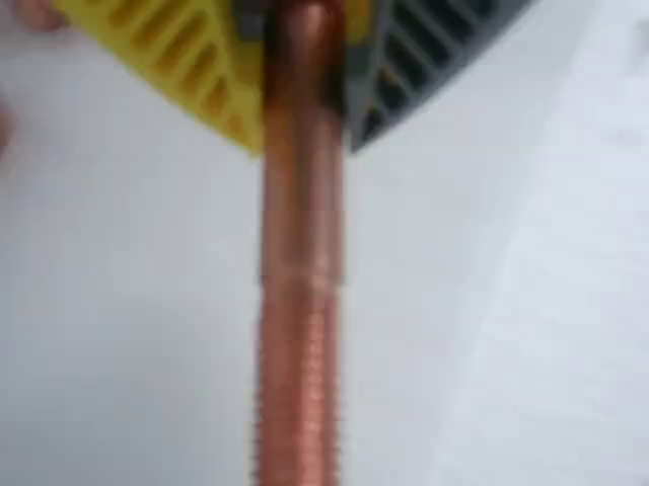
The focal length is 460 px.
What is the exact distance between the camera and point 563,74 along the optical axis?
15.6 cm

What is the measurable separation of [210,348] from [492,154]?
0.13 metres

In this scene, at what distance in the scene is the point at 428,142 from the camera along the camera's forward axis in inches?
6.39

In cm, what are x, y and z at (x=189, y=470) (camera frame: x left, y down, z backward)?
(5.5, 10.3, -20.4)

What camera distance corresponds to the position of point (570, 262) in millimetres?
175

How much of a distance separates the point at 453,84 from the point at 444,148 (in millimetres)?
21

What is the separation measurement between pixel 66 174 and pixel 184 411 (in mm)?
106

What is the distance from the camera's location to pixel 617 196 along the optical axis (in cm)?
16.8

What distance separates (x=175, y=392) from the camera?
19.2 centimetres

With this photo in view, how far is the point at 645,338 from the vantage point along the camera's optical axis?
18.4 cm

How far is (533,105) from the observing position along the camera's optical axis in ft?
0.52

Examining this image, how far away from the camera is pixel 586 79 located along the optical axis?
0.514 ft

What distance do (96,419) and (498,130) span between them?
7.74 inches

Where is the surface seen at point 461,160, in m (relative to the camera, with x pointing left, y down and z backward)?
(-0.053, -0.027, -0.164)
